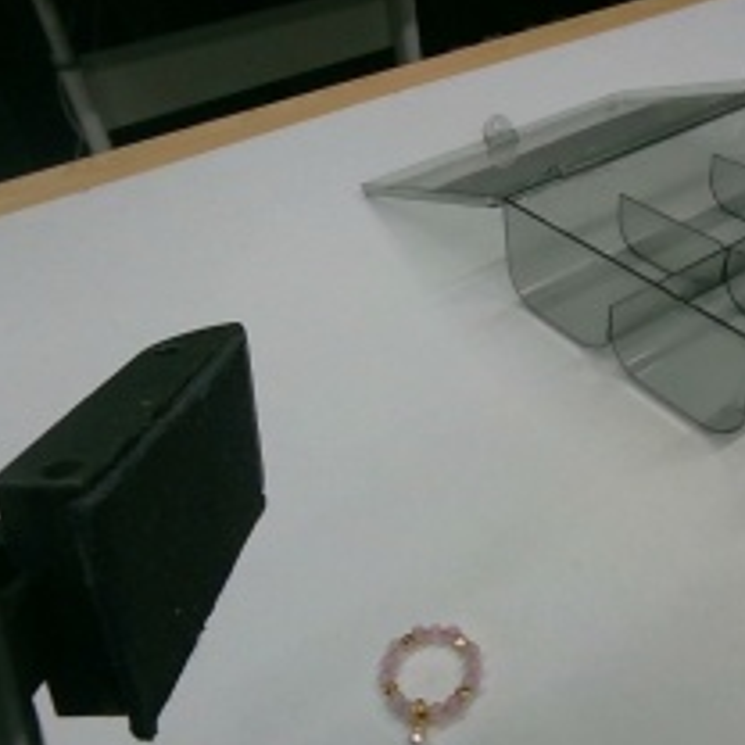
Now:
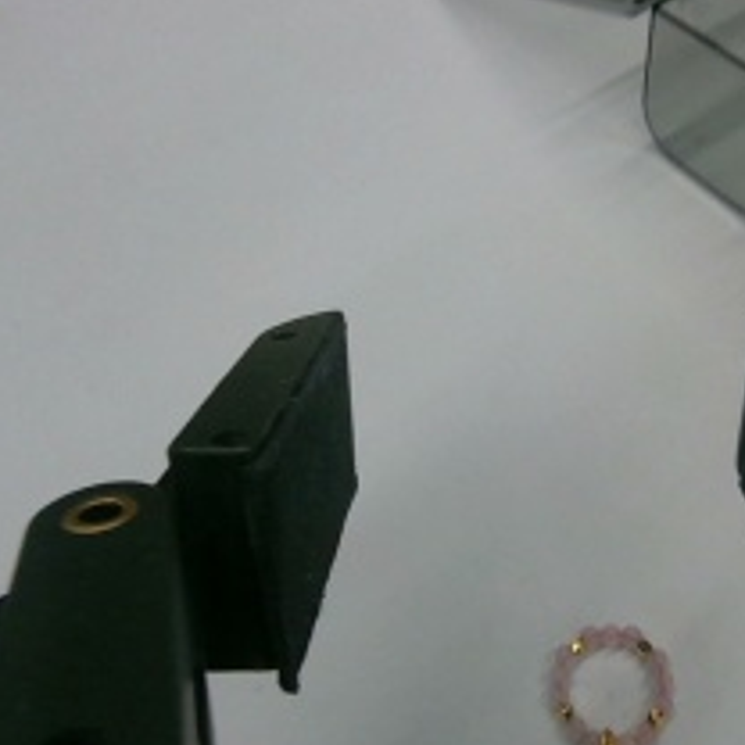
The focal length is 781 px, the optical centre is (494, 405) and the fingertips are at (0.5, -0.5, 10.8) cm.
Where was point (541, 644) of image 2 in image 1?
[380, 641]
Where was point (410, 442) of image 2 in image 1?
[298, 501]
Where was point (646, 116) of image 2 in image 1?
[513, 282]
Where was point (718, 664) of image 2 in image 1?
[522, 655]
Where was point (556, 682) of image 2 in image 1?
[386, 667]
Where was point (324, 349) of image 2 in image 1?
[207, 365]
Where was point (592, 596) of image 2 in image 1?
[426, 607]
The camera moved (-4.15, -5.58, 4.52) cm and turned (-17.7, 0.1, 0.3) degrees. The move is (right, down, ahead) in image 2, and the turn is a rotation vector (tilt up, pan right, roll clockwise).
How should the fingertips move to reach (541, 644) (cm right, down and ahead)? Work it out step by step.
Same point in image 1: (380, 641)
Lens distortion: small
Without the rotation = (380, 641) rotated by (17.7, -0.1, -0.3) degrees = (384, 394)
Shift in y = 394 − 644 = -250 px
Pixels from centre = 394 − 405 = -11 px
Depth = (focal length × move down − pixels from centre × move ahead) ÷ shift = (781 × (-5.58) − (-11) × 4.52) ÷ (-250) = (-4357.98 − (-49.72)) ÷ (-250) = -4308.26 ÷ (-250) = 17.2 cm
Right of the camera = (x − centre x) × depth ÷ focal length = (541 − 494) × 17.2 ÷ 781 = 1.0 cm
Down from the camera = (y − centre y) × depth ÷ focal length = (644 − 405) × 17.2 ÷ 781 = 5.3 cm
From the fingertips = (right, down, depth) − fingertips = (1.0, 5.3, 17.2) − (0.5, -0.5, 10.8) = (0.5, 5.8, 6.4) cm
Between the fingers? no
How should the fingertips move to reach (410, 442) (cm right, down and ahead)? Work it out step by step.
Same point in image 1: (298, 501)
Lens distortion: small
Without the rotation = (298, 501) rotated by (17.7, -0.1, -0.3) degrees = (294, 259)
Shift in y = 259 − 442 = -183 px
Pixels from centre = 259 − 405 = -146 px
Depth = (focal length × move down − pixels from centre × move ahead) ÷ shift = (781 × (-5.58) − (-146) × 4.52) ÷ (-183) = (-4357.98 − (-659.92)) ÷ (-183) = -3698.06 ÷ (-183) = 20.2 cm
Right of the camera = (x − centre x) × depth ÷ focal length = (410 − 494) × 20.2 ÷ 781 = -2.2 cm
Down from the camera = (y − centre y) × depth ÷ focal length = (442 − 405) × 20.2 ÷ 781 = 1.0 cm
From the fingertips = (right, down, depth) − fingertips = (-2.2, 1.0, 20.2) − (0.5, -0.5, 10.8) = (-2.7, 1.5, 9.4) cm
Between the fingers? no
